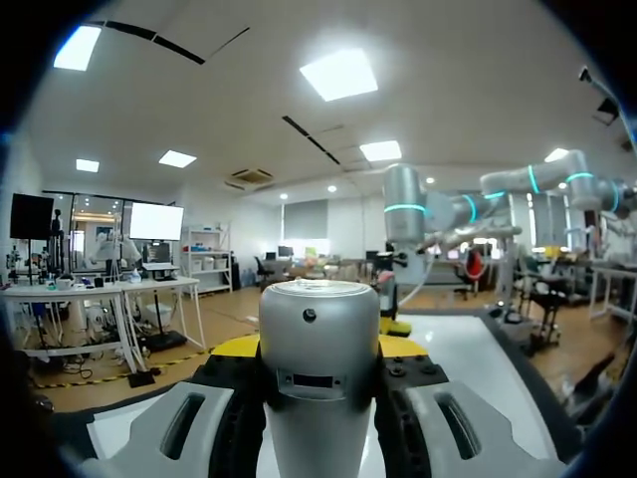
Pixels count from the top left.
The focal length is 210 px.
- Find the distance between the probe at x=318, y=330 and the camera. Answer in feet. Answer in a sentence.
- From the viewpoint of this photo, the probe at x=318, y=330 is 0.2 feet away.
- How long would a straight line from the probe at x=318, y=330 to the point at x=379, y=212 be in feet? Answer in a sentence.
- Taking depth into account, the probe at x=318, y=330 and the point at x=379, y=212 are 16.7 feet apart.
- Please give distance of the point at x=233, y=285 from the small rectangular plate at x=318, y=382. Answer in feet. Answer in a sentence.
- Measured in 3D, the distance from the point at x=233, y=285 to the small rectangular plate at x=318, y=382 is 17.6 feet.
